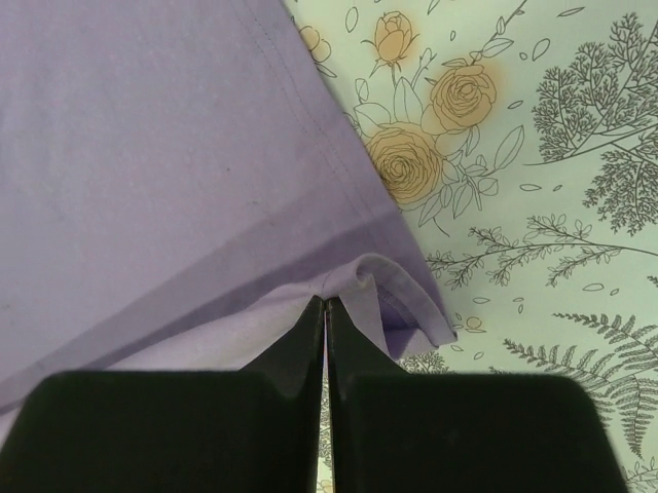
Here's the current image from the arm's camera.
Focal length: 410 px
the point at (470, 313) distance from viewpoint (metres): 0.21
camera-to-point at (125, 124) distance (metres): 0.22
the point at (470, 313) to the point at (30, 236) dist (metres): 0.29
shallower of the point at (641, 140) and the point at (527, 329): point at (641, 140)
camera depth of the point at (564, 329) (metres): 0.20
the point at (641, 140)–the point at (527, 329) distance (metres): 0.10
the point at (464, 343) depth (from camera) (metres): 0.22
camera-to-point at (30, 236) distance (metres): 0.28
